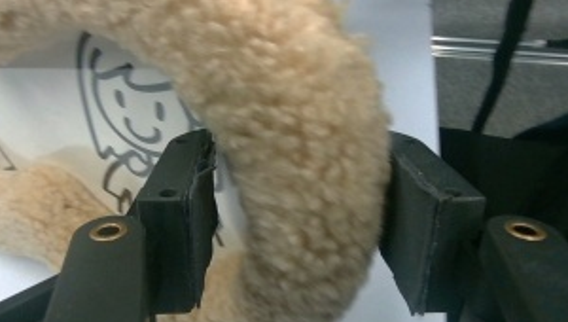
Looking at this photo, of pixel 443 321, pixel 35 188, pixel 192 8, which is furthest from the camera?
pixel 35 188

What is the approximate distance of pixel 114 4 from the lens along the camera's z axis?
90 millimetres

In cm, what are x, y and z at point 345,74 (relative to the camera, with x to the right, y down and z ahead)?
(1.3, -1.8, 9.0)

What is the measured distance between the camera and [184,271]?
8.0 centimetres

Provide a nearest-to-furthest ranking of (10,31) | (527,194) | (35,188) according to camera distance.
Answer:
1. (10,31)
2. (35,188)
3. (527,194)

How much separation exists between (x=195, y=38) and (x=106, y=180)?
0.099m

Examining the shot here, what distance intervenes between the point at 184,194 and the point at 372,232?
0.145ft

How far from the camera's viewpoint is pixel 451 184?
0.274 feet

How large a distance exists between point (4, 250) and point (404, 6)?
25.0 centimetres

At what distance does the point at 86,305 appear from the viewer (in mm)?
57

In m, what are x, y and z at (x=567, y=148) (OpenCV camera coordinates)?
(0.199, -0.008, 0.298)

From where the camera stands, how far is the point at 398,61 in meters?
0.228

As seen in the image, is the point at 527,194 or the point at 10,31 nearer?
the point at 10,31

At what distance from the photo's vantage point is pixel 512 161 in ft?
0.988

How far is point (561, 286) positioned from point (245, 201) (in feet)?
0.200

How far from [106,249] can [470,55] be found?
1.201m

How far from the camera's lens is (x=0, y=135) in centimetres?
16.7

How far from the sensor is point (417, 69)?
8.78 inches

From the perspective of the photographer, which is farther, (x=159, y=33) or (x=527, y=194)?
(x=527, y=194)

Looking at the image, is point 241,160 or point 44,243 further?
point 44,243

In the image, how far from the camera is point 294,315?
0.328ft

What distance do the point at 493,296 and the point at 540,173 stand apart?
0.261m

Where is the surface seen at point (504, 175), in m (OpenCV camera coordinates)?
(0.153, 0.010, 0.293)
